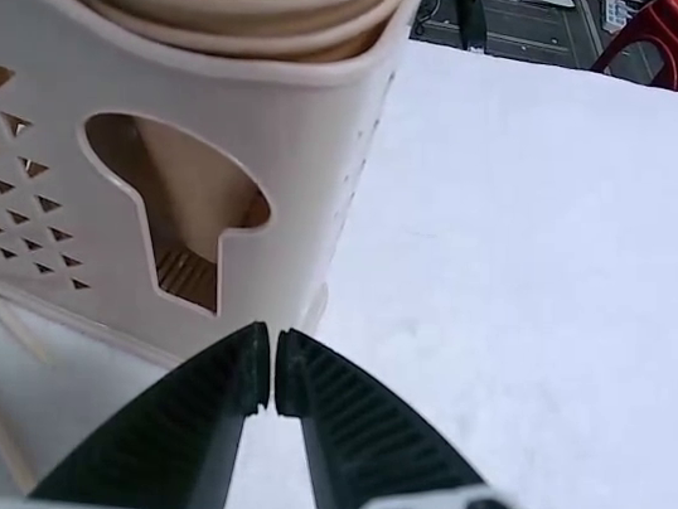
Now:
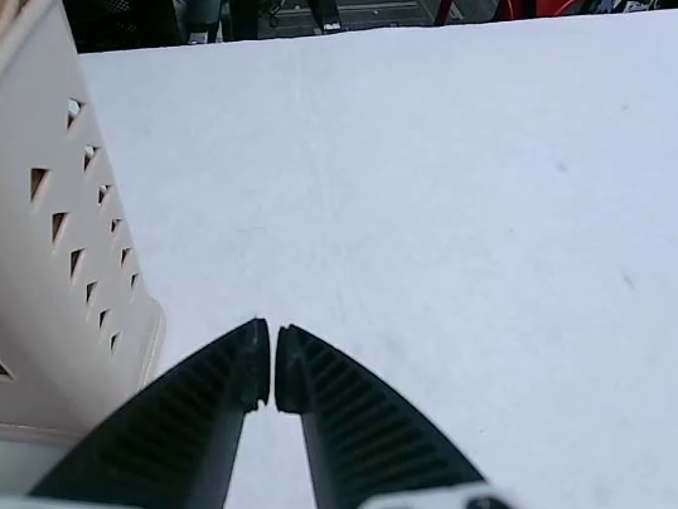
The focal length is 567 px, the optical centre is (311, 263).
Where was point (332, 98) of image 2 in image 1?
[527, 127]
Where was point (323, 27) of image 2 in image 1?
[467, 48]
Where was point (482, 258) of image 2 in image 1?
[657, 337]
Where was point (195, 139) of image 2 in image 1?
[385, 129]
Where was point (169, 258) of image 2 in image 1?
[340, 239]
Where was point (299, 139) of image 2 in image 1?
[487, 158]
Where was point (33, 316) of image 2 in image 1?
[285, 267]
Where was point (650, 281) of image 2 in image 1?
out of view
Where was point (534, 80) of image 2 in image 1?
out of view
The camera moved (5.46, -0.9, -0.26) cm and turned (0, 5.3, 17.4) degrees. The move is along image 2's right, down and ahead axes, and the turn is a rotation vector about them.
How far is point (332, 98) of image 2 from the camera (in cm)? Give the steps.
In image 1: (527, 127)
Lens distortion: small
Corrected for the turn = (527, 127) rotated by (0, -5.3, -17.4) degrees = (421, 82)
Parallax in x = 421 - 332 = 89 px
Pixels from centre = 421 - 311 = 110 px
Depth = (focal length · move right - pixels from centre · move ahead) / parallax = (567 · 5.46 - 110 · (-0.26)) / 89 = (3095.82 - (-28.6)) / 89 = 3124.42 / 89 = 35.1 cm
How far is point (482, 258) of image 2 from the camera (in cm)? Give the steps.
In image 1: (657, 337)
Lens distortion: small
Corrected for the turn = (657, 337) rotated by (0, -5.3, -17.4) degrees = (595, 239)
Parallax in x = 595 - 482 = 113 px
Pixels from centre = 595 - 311 = 284 px
Depth = (focal length · move right - pixels from centre · move ahead) / parallax = (567 · 5.46 - 284 · (-0.26)) / 113 = (3095.82 - (-73.84)) / 113 = 3169.66 / 113 = 28.1 cm
